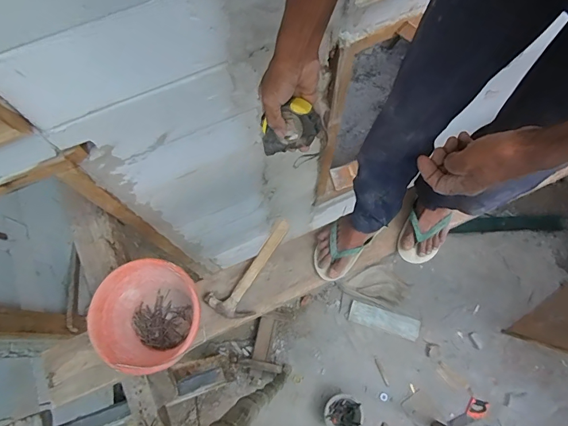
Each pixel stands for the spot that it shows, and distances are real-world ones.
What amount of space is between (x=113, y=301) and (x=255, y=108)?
0.61 meters

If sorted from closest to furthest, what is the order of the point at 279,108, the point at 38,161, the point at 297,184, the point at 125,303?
the point at 279,108
the point at 38,161
the point at 125,303
the point at 297,184

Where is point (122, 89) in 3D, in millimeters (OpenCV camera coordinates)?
(-331, -253, 815)

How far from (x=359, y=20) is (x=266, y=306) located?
75.9 centimetres

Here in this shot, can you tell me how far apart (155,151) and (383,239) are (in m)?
0.67

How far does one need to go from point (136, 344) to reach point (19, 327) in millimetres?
1588

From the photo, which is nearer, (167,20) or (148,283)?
(167,20)

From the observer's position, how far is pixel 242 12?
2.465 feet

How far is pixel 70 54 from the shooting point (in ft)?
2.27

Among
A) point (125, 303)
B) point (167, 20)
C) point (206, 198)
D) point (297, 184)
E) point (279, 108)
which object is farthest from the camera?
point (297, 184)

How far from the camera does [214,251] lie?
7.064 feet

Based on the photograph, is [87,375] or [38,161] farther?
[87,375]

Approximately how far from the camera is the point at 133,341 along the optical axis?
1.03 meters

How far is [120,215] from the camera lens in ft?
4.20

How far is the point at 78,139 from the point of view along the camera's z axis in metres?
0.89

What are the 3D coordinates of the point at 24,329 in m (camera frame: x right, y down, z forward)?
(-1.435, 0.648, 2.206)

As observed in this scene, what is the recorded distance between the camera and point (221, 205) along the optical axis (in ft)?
5.42

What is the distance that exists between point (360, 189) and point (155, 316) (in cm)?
63.6

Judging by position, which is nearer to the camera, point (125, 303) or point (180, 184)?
point (125, 303)

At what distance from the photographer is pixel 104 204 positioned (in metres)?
1.18

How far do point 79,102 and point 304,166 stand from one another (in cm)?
98.2

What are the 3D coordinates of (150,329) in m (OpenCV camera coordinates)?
(-0.351, 0.308, 1.045)

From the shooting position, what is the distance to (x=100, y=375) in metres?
1.02
